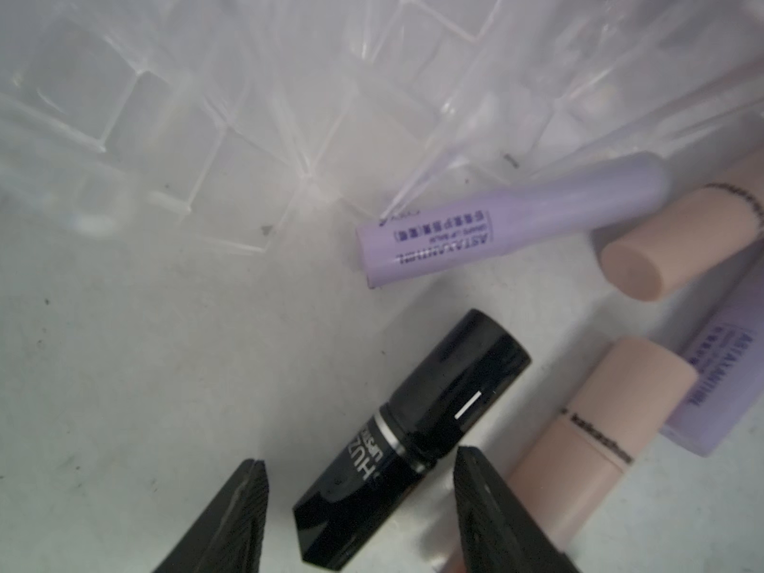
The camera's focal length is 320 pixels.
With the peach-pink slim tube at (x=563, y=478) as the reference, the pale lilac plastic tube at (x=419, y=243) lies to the left in the picture.
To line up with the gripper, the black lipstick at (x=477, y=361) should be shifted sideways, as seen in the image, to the left.
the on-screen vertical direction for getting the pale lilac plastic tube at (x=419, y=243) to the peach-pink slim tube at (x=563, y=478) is down
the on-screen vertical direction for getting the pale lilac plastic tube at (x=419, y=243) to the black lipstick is down
